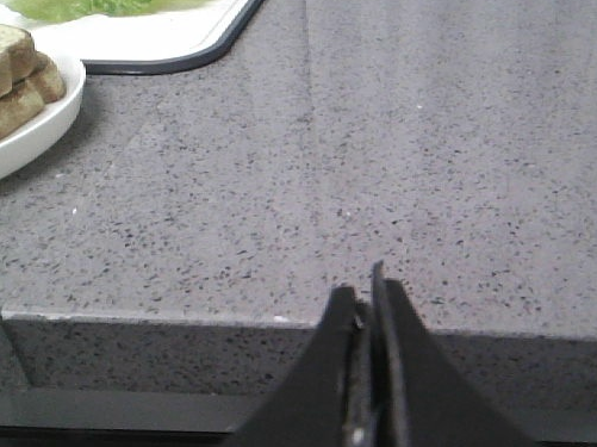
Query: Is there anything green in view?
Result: Yes, something leafy at the top left
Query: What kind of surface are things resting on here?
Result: A grey speckled stone-like countertop
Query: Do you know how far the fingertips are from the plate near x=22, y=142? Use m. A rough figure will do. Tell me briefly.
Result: roughly 0.21 m
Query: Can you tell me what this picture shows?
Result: A mostly bare speckled grey counter is seen from above, with brown bread-like pieces in a white dish and something leafy and green on a white board or tray at the upper left, and a blurry dark gripper at the bottom.
